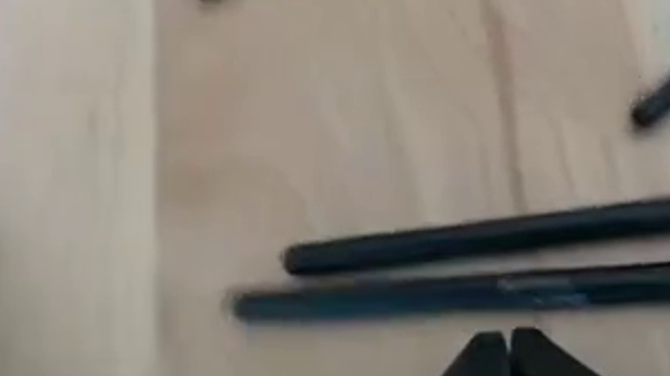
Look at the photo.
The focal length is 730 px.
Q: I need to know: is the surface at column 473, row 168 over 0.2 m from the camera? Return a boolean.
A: False
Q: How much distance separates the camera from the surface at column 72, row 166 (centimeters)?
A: I'd estimate 15.6 cm.
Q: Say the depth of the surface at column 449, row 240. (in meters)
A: It's 0.124 m away.
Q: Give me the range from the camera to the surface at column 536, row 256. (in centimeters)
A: 12.2 cm or so.
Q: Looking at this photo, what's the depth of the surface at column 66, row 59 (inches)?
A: It's roughly 6.6 in from the lens.
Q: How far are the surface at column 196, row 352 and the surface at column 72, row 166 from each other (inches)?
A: Around 1.9 in, point to point.
